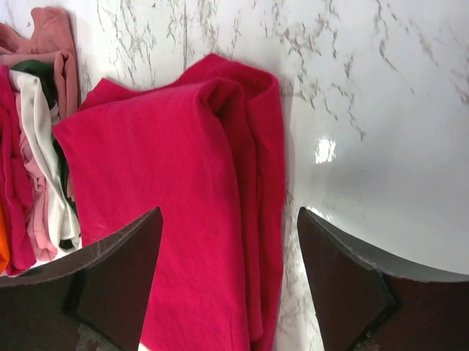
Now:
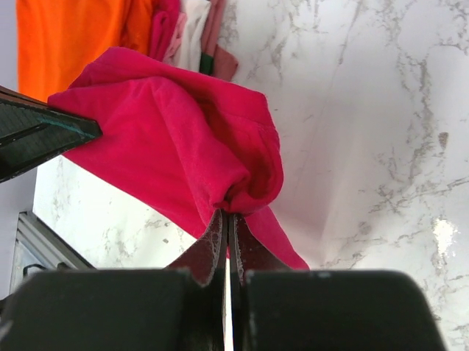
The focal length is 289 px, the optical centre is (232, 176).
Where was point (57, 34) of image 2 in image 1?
out of view
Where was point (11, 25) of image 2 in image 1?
out of view
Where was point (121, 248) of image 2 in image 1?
hidden
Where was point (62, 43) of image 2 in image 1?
out of view
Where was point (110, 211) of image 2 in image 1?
hidden
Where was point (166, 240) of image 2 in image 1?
hidden
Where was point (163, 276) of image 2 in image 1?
on the gripper
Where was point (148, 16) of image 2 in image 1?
out of view
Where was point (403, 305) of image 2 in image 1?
on the gripper
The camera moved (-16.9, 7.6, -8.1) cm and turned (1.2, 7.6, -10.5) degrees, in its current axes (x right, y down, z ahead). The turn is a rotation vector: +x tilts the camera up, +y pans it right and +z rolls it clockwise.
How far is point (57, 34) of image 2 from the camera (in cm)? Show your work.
Same point in image 1: out of view, so can't triangulate
Depth by eye ≈ 35.0 cm
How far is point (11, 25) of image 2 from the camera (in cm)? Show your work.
Same point in image 1: out of view, so can't triangulate
Depth by eye ≈ 56.4 cm
